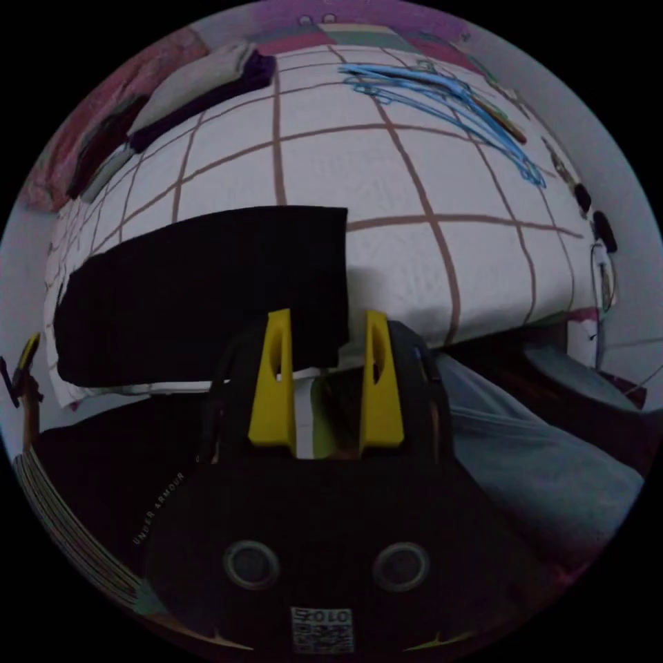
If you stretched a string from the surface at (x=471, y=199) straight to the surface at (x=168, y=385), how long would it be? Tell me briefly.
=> My estimate is 0.806 m.
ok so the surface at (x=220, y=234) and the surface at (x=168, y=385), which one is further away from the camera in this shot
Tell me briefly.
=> The surface at (x=168, y=385) is farther.
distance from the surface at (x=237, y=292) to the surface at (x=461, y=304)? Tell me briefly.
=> ~0.388 m
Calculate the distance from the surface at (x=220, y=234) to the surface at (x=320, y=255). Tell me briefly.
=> Around 0.186 m.
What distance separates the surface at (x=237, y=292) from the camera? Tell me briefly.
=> I'd say 0.295 m.
